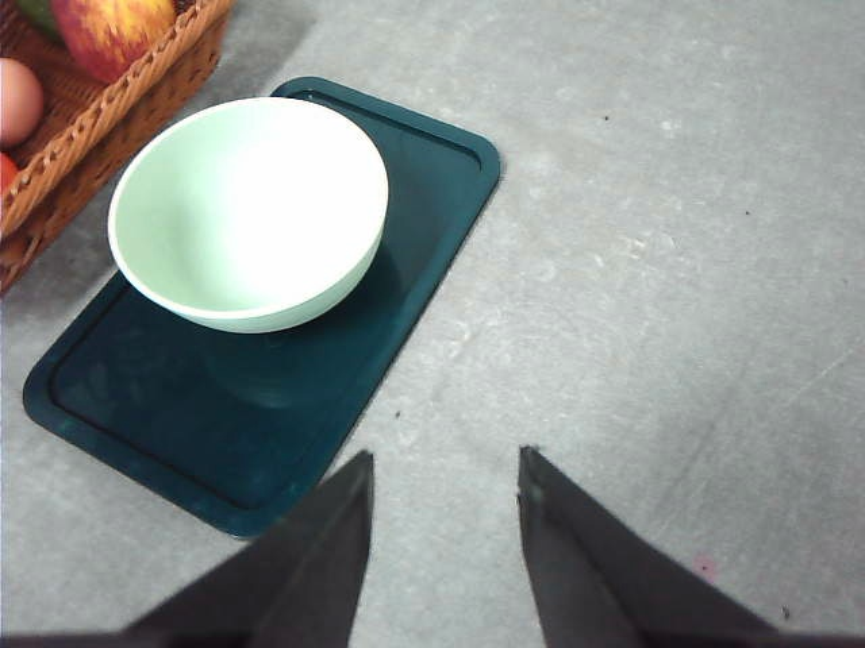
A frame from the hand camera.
(1) If a printed copy of the photo were rotated by 180 degrees once, where would the red apple seen at (106, 34) be, left or right?
a. right
b. left
Solution: a. right
(2) To look directly at the bowl seen at (248, 215), should a person facing the camera head-on turn right or left?
a. right
b. left
Solution: a. right
(3) To spot the red apple seen at (106, 34) near the end of an edge-to-edge sweep of the photo, should the sweep begin at the left or right edge?
a. left
b. right
Solution: b. right
